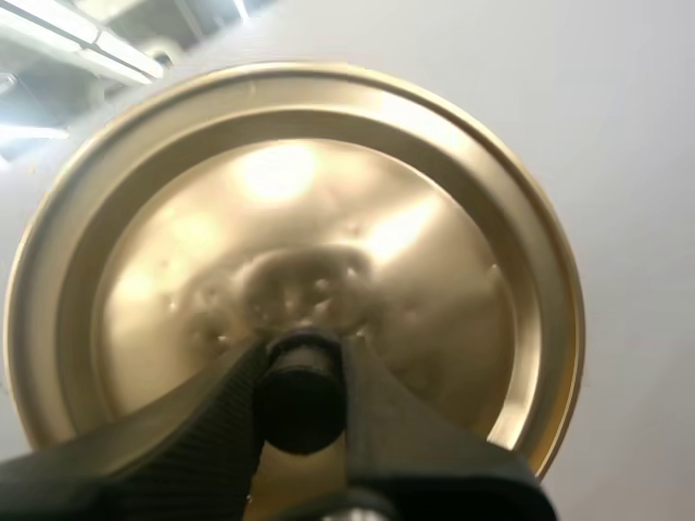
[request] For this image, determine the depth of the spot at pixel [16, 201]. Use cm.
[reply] About 33.1 cm
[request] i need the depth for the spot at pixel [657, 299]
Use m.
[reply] About 0.423 m
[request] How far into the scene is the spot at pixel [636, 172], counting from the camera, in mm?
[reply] About 384 mm
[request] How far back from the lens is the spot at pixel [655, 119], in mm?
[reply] About 373 mm
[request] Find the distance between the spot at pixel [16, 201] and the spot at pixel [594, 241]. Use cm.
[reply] About 50.0 cm
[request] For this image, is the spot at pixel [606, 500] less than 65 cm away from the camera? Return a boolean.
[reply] True
